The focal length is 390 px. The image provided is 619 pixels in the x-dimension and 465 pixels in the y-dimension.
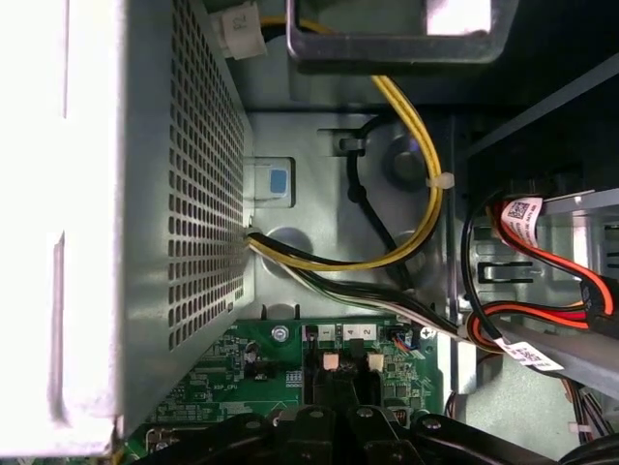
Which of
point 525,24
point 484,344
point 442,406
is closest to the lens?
point 525,24

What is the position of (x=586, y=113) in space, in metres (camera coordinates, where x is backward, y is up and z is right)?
(-0.116, 0.038, 0.085)

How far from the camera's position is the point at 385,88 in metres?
0.120

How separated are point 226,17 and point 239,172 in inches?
2.22

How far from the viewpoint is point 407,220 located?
0.204m

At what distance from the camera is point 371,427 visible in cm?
9.7

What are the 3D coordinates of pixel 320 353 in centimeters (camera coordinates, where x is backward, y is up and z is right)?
(-18.1, -5.4, 0.6)

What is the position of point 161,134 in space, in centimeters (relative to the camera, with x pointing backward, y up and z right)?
(-6.4, 1.7, -2.5)

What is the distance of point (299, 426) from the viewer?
0.095 m

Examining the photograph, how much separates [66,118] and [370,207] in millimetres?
165

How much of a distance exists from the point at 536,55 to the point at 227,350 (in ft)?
0.588

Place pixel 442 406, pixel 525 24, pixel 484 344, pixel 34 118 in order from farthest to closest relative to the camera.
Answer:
pixel 442 406 → pixel 484 344 → pixel 525 24 → pixel 34 118

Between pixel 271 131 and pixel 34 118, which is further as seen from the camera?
pixel 271 131

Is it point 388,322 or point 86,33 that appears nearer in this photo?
point 86,33

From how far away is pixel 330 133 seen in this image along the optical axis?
0.205 m

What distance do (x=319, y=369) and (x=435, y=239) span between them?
0.298 feet

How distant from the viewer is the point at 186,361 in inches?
3.01

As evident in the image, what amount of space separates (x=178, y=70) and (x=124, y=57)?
24 mm

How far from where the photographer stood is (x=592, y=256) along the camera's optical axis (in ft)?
0.658

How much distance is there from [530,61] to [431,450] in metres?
0.138

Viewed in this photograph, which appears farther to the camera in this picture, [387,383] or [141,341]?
[387,383]

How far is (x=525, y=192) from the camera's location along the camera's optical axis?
0.435 feet

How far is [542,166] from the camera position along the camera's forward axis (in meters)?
0.136
